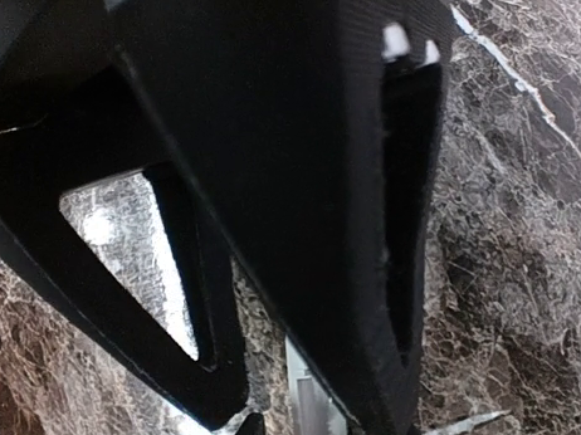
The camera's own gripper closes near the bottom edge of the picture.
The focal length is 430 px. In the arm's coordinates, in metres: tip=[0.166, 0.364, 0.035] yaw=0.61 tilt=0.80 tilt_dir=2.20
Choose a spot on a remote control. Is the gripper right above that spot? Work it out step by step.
Remote control: at (312, 419)
Going straight down, the gripper lands at: (326, 427)
Gap right in the image: about -0.004 m
Gap up in the image: about 0.001 m
Image right, in the arm's axes = (cos(yaw), sin(yaw)) = (cos(0.61), sin(0.61)) = (0.820, 0.573)
Image up, in the arm's axes = (-sin(yaw), cos(yaw)) = (-0.573, 0.820)
Move = gap right * image right + gap up * image up = -0.004 * (0.820, 0.573) + 0.001 * (-0.573, 0.820) = (-0.004, -0.001) m
Target = tip + move = (0.166, 0.364) + (-0.004, -0.001) = (0.162, 0.363) m
Distance to move = sqrt((-0.004)^2 + (-0.001)^2) = 0.004 m
Lined up (within 0.02 m)? 0.004 < 0.02, so yes
